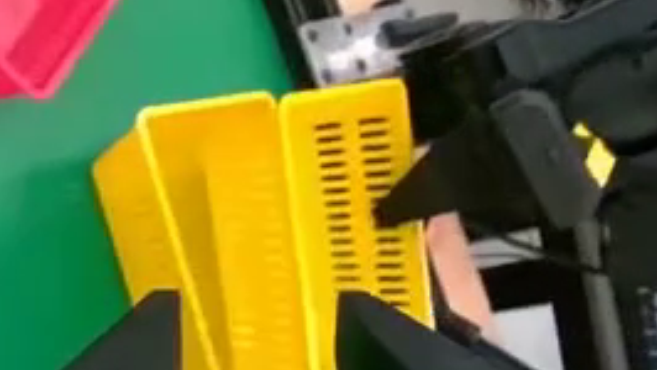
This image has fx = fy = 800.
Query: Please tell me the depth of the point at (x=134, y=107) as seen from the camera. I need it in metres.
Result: 0.453 m
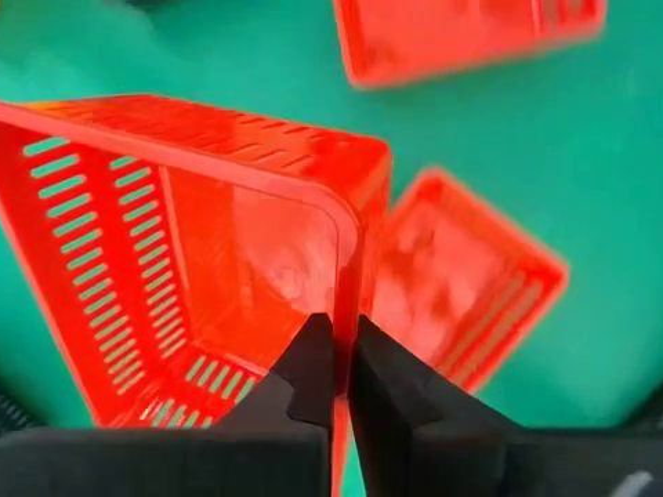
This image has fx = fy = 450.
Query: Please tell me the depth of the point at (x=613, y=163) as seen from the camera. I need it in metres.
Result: 0.340 m
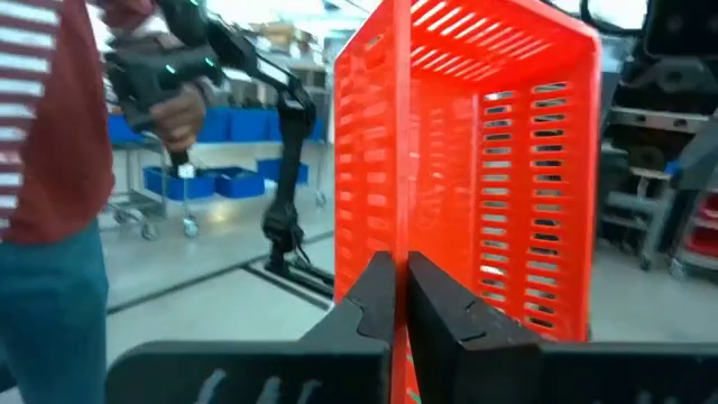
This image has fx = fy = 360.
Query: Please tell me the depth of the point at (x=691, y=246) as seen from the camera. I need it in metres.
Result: 3.086 m
